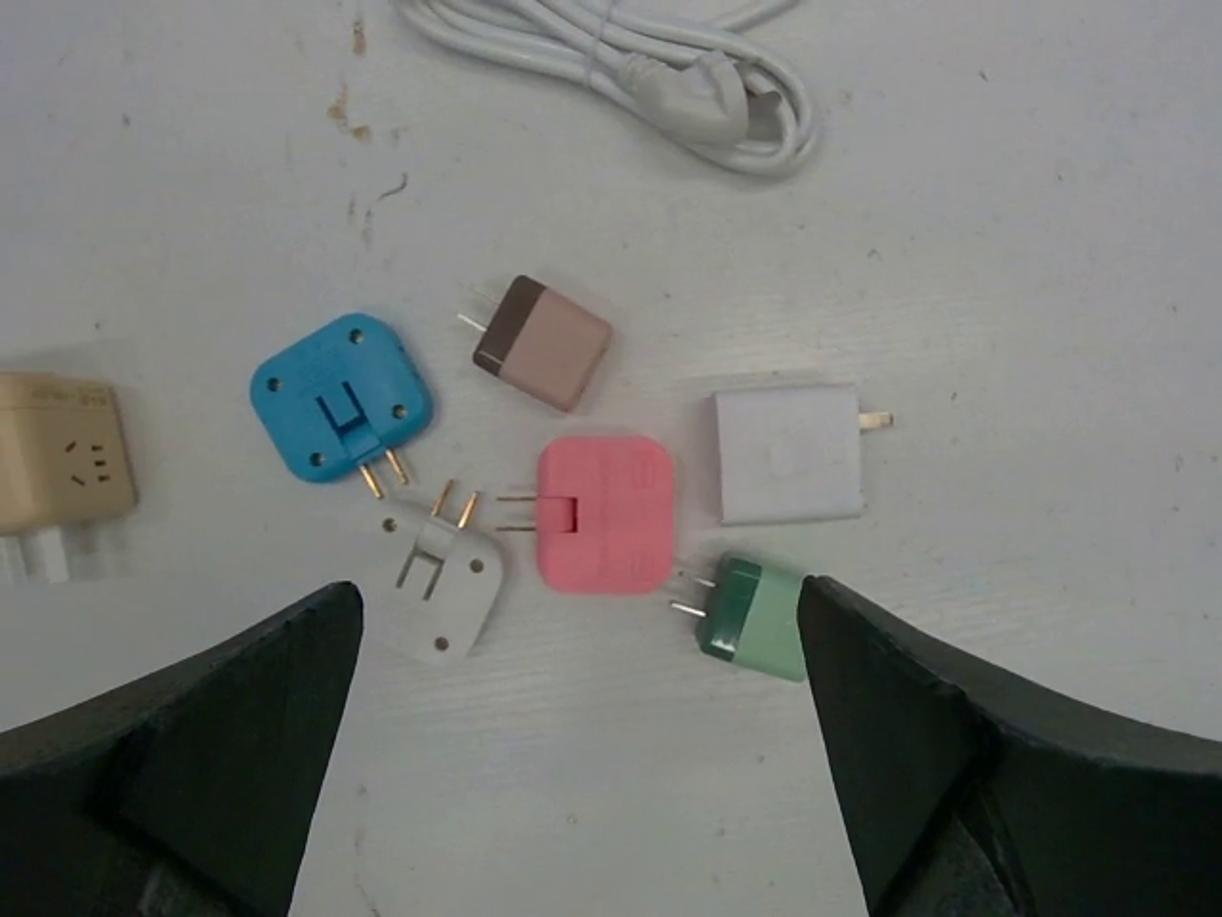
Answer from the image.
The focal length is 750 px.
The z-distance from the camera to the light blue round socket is 30cm.
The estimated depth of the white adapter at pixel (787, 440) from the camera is 29cm.
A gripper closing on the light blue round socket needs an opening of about 7cm.
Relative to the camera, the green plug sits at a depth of 29cm.
